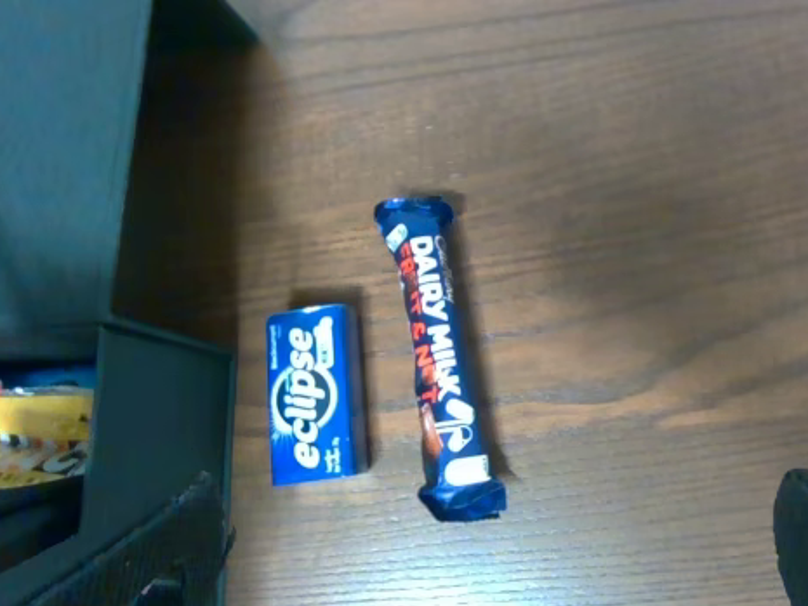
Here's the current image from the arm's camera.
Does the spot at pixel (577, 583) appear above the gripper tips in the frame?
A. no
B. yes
A
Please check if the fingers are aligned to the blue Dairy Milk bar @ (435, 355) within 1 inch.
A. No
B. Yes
A
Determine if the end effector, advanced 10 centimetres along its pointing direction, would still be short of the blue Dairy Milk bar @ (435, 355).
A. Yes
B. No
A
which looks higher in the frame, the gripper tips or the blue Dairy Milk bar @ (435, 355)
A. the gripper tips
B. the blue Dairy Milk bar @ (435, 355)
B
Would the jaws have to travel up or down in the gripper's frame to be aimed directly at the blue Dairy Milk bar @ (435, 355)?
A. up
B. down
B
